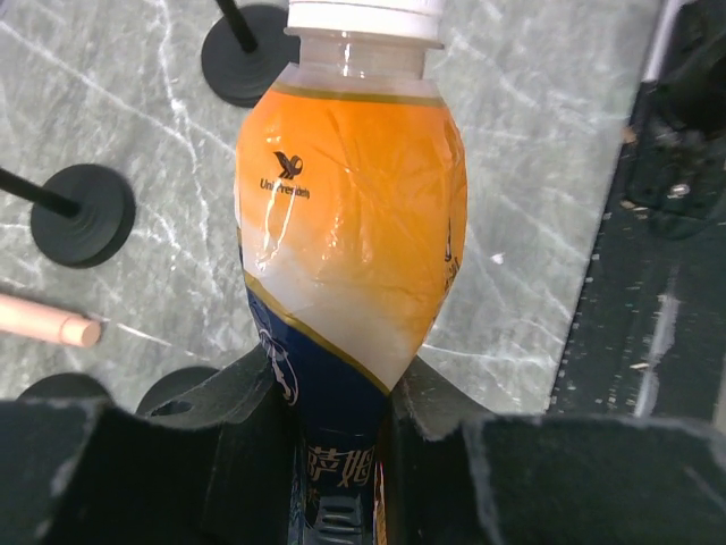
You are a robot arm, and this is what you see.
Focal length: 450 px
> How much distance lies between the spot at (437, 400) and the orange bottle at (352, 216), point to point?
37 mm
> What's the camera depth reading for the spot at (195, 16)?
486 mm
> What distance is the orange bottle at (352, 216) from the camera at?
76 mm
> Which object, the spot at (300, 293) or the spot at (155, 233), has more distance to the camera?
The spot at (155, 233)
